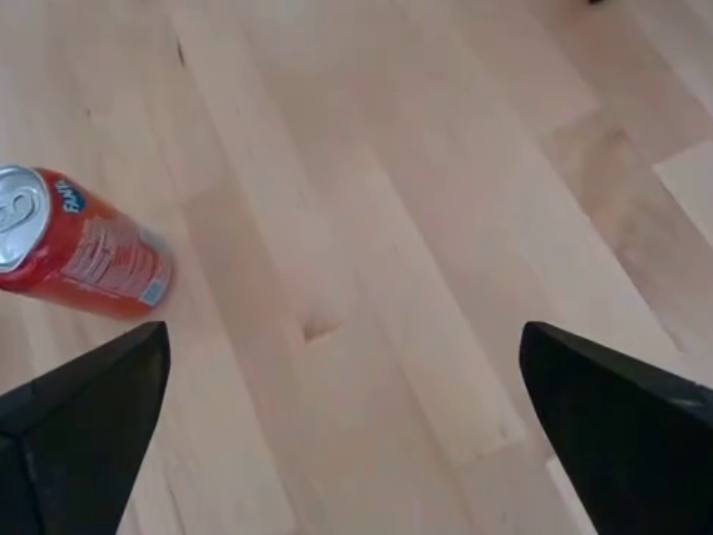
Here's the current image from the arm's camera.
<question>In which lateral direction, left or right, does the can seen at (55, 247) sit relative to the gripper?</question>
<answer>Left.</answer>
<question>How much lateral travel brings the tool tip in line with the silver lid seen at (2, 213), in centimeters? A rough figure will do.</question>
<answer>Left 16cm.</answer>
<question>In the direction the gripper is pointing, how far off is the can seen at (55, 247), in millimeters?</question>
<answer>~122mm.</answer>
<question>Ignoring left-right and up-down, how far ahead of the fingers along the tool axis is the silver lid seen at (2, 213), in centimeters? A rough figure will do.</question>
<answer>~13cm.</answer>
